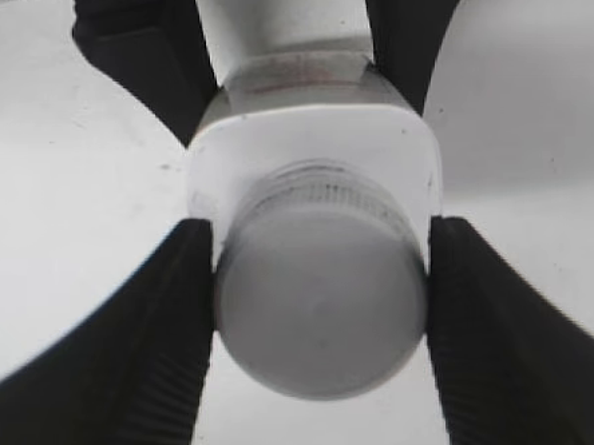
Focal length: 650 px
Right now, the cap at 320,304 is 10 mm from the gripper tips.
